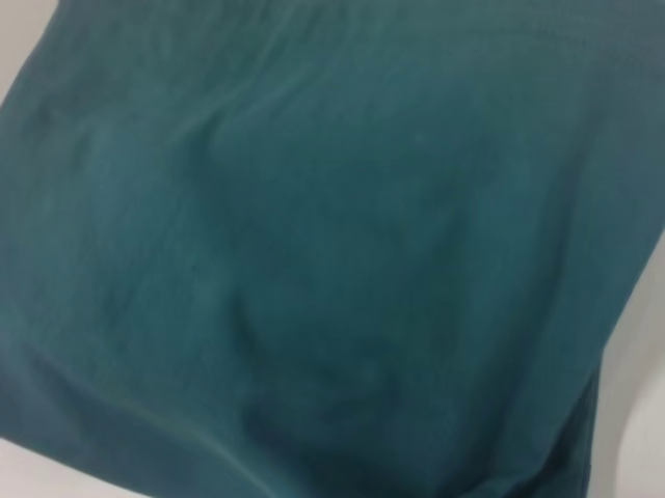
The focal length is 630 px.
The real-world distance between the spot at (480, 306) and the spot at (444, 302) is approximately 0.5 inches.
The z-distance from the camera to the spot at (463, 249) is 8.7 inches.
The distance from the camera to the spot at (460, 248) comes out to 8.7 inches.
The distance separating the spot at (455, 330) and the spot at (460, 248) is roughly 1.1 inches.
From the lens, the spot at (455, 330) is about 8.4 inches away.
